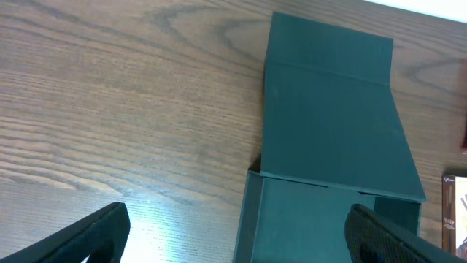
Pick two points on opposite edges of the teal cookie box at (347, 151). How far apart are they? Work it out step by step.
True size ≈ 19.4 cm
Endpoints: (263, 138), (413, 162)
Size in the image = sqrt((413 - 263)^2 + (162 - 138)^2) = 152 px
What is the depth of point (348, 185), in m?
0.26
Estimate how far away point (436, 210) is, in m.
0.37
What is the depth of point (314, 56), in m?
0.36
